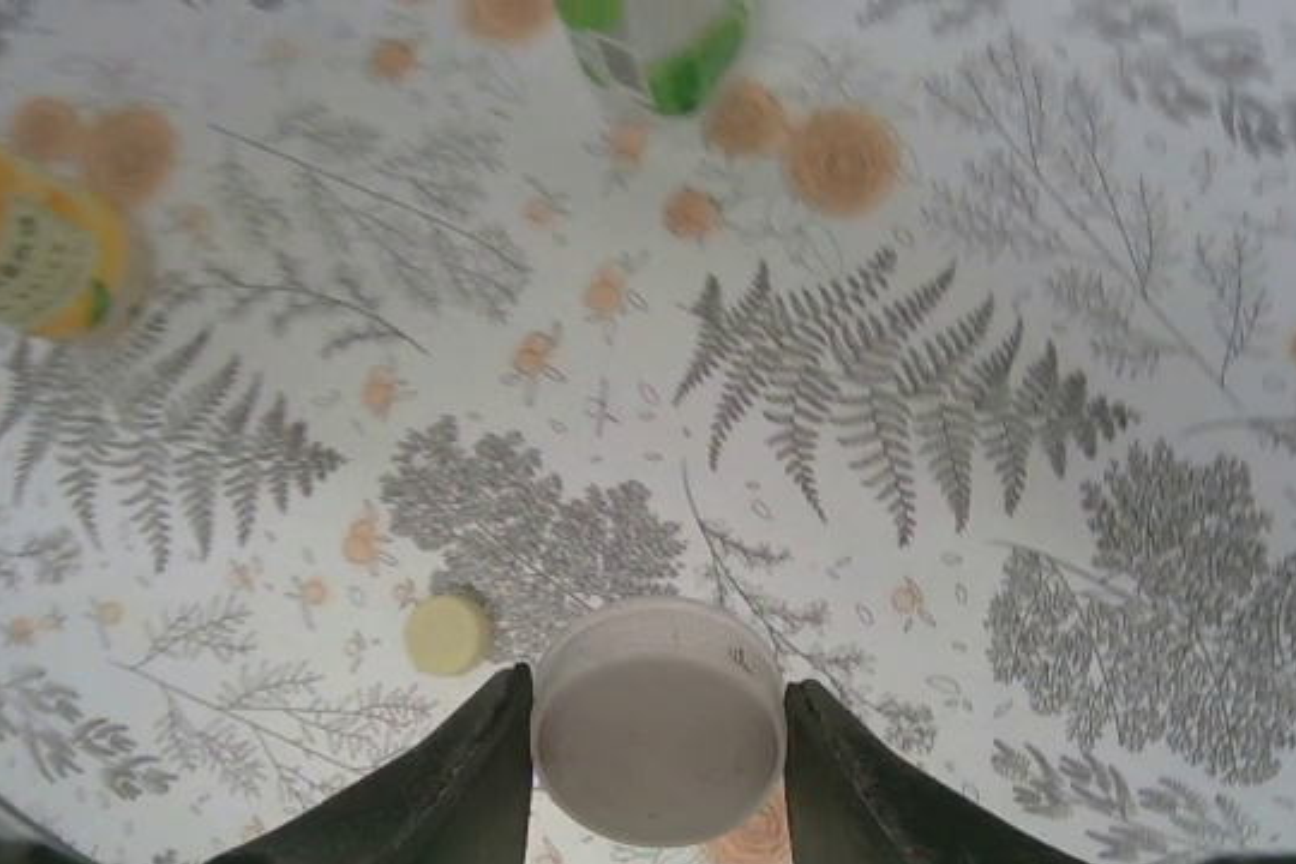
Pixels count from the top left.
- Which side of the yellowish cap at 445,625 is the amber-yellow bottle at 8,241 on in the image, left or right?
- Left.
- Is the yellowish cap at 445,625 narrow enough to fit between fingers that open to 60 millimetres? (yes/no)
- Yes.
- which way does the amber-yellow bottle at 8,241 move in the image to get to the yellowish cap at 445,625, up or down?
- Down.
